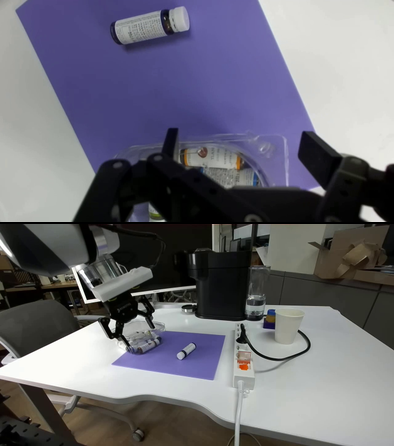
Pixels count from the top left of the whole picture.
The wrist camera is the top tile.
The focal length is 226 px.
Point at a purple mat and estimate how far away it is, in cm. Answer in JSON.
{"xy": [153, 86], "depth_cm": 25.6}
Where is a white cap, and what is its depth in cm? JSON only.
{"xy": [181, 19], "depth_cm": 21.4}
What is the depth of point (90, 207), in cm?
8.2
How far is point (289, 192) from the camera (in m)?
0.095
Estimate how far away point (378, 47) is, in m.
0.199
